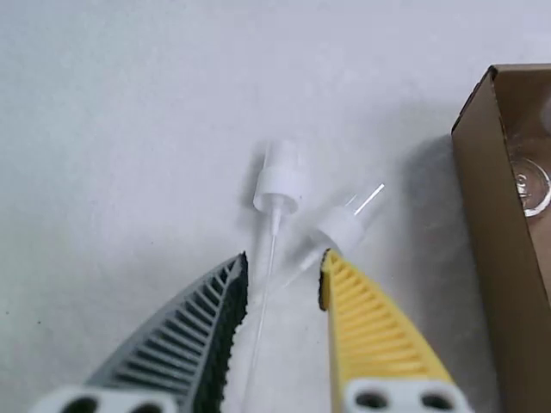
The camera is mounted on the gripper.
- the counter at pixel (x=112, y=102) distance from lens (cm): 27.6
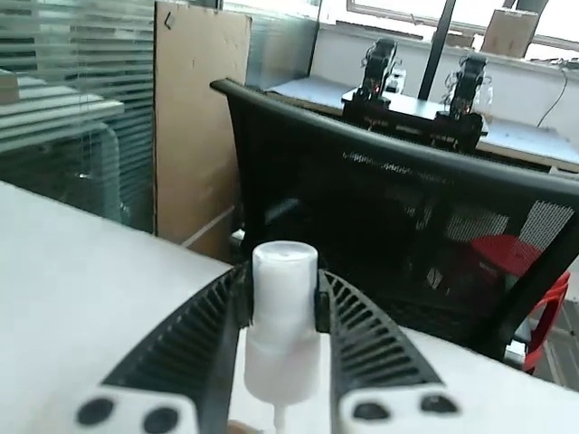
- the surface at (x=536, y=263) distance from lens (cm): 48.6
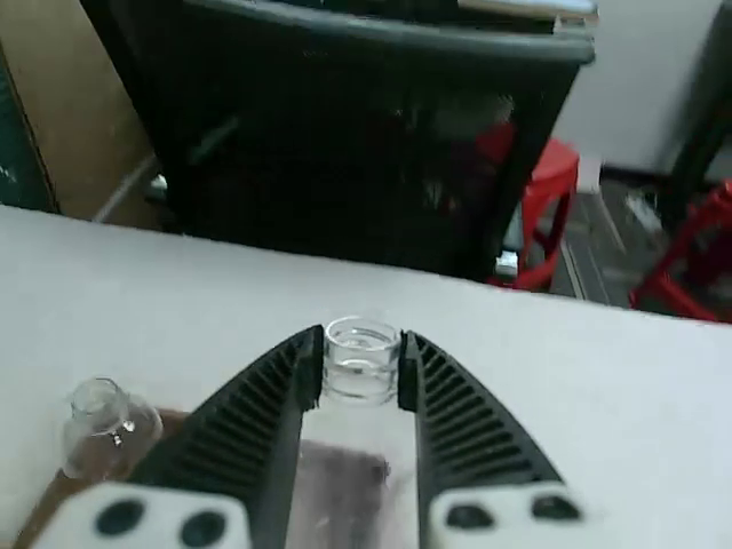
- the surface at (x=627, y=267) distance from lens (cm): 177.6
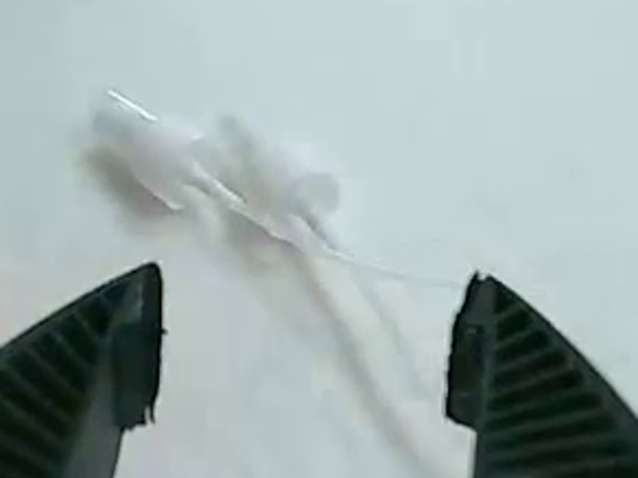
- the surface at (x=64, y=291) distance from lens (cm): 25.8
